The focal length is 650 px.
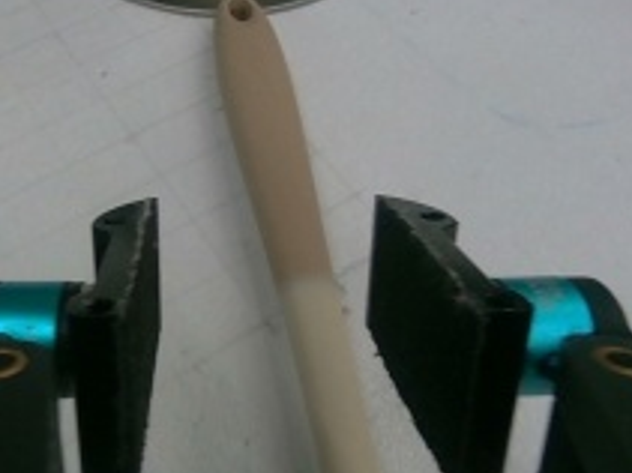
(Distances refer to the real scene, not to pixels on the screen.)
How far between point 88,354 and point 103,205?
0.446 ft

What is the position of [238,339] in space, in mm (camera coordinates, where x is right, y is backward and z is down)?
(-22, -180, 29)

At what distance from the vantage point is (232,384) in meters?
0.173

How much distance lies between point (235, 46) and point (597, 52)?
0.434 ft

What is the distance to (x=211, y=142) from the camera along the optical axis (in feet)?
0.698

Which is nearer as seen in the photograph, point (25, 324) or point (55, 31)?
point (25, 324)

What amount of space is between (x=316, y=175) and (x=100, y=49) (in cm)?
9.3

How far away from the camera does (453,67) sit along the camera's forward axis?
9.57 inches

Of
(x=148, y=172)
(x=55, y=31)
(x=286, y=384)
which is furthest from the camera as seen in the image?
(x=55, y=31)

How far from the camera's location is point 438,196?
213mm

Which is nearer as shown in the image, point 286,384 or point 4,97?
point 286,384

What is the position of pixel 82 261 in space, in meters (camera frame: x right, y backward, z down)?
(-0.069, -0.184, 0.008)

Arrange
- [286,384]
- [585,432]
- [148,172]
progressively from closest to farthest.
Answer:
[585,432] < [286,384] < [148,172]

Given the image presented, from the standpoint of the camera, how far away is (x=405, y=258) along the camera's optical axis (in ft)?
0.321

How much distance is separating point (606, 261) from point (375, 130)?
79 millimetres

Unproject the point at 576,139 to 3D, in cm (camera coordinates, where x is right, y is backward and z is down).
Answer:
(8.4, -23.2, -3.2)

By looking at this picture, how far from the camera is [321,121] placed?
223 mm

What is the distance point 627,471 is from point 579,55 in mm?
221

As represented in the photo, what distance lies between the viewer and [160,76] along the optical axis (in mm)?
224

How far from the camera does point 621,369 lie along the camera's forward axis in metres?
0.073

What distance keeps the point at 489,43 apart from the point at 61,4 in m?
0.161

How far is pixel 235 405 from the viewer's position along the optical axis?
6.71 inches

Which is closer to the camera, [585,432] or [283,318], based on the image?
[585,432]
